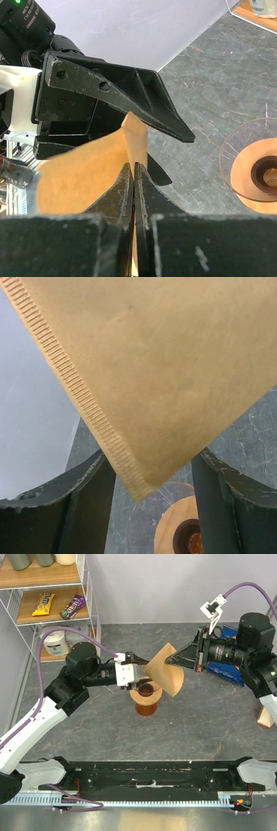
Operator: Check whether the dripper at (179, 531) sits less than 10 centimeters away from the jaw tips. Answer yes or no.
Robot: no
